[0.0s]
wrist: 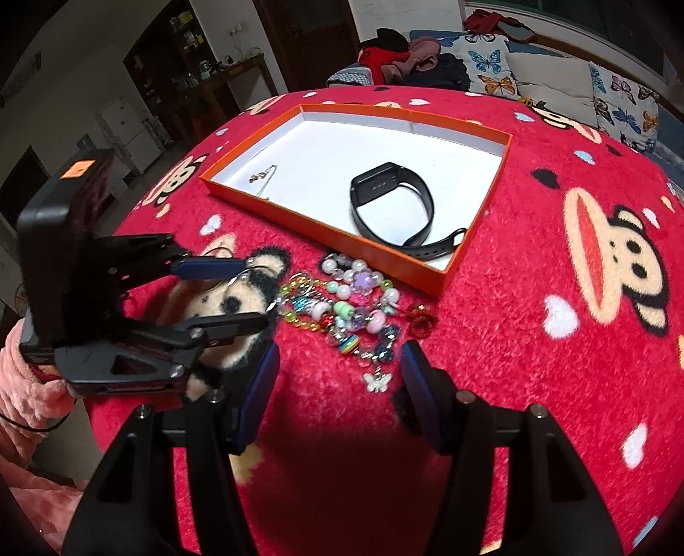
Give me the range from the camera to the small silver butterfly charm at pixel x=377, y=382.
The depth is 13.6 cm.
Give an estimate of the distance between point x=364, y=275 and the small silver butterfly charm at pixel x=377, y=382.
That's roughly 6.6 cm.
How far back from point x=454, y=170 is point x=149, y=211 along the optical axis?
Around 13.4 cm, I think.
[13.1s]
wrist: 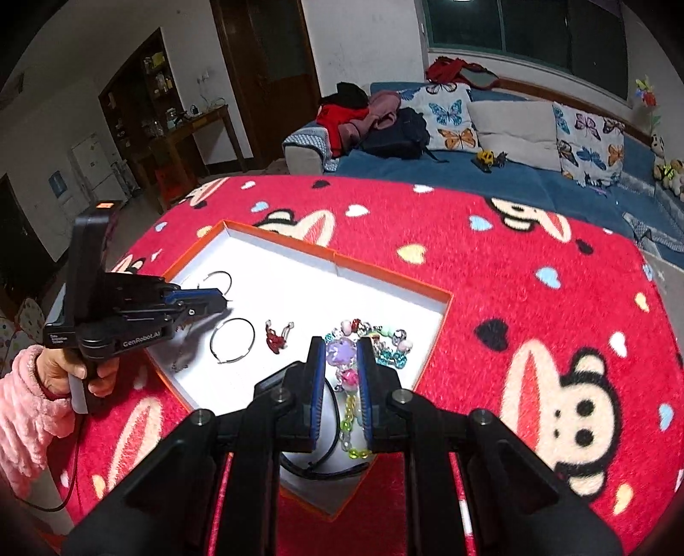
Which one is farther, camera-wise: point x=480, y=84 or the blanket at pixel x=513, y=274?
point x=480, y=84
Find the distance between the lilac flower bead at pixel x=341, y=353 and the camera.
Roughly 13.2 cm from the viewpoint.
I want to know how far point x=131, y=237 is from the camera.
213.0 cm or so.
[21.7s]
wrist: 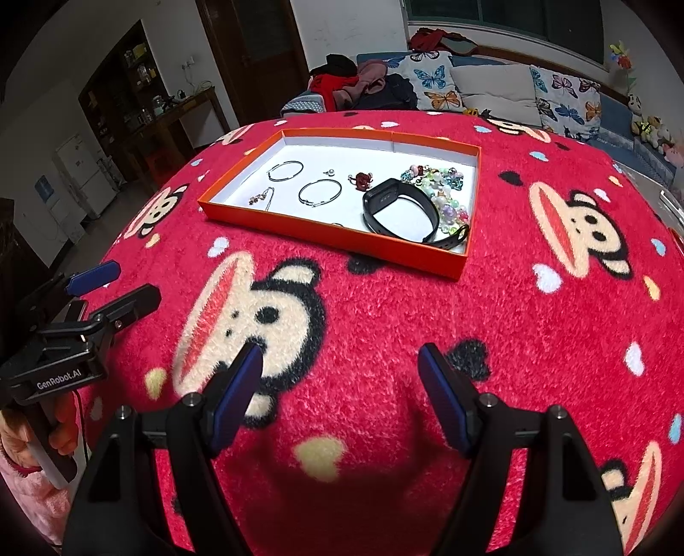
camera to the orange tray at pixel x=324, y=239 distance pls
Somewhere near 22.3 cm.
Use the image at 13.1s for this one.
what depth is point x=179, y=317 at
I'd estimate 18.8 cm.
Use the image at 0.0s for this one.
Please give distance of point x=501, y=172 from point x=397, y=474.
Looks like 23.9 cm.
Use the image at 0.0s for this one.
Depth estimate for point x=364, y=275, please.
Roughly 16.5 cm.
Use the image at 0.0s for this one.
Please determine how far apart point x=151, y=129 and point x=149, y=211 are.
roughly 445.2 cm
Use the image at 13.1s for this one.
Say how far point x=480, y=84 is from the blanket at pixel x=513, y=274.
The distance is about 168.5 cm.
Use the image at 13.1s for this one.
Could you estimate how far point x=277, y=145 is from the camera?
Estimated at 228.7 cm.
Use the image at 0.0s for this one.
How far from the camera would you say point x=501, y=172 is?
I'd estimate 18.8 cm.
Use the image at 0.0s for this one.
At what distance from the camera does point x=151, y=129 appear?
Roughly 289.5 cm.
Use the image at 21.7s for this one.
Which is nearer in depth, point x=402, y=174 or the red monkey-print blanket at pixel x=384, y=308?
I'd say the red monkey-print blanket at pixel x=384, y=308.
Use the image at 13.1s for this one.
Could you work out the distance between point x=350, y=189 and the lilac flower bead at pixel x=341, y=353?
Just about 31.4 cm.
